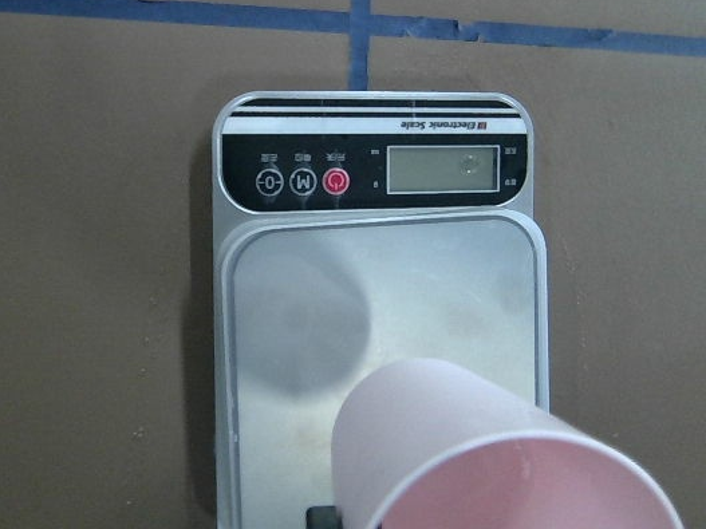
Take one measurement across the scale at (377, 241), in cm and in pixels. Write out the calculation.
Actual span ≈ 14.5 cm
Edges: (215, 311), (545, 307)
Span in pixels = √((545 - 215)² + (311 - 307)²) = 330 px
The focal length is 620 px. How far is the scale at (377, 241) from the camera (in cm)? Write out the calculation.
Depth = focal length · actual span / span in pixels = 620 · 14.5 / 330 = 27.2 cm
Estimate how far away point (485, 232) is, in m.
0.272
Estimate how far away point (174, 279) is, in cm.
28.0
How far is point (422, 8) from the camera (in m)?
0.297
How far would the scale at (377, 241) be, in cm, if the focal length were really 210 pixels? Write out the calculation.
Depth = focal length · actual span / span in pixels = 210 · 14.5 / 330 = 9.2 cm
